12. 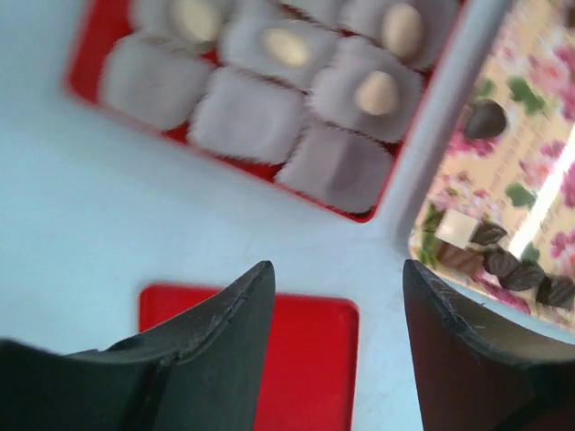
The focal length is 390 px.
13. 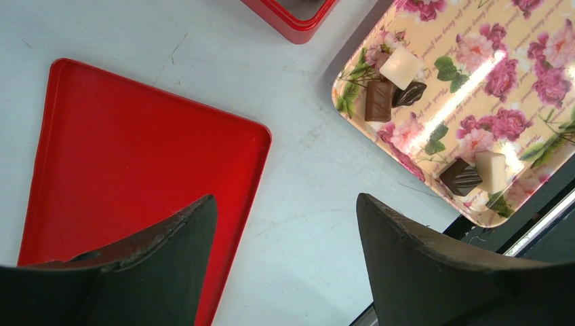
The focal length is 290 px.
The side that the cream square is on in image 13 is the right.
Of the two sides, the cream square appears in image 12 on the right.
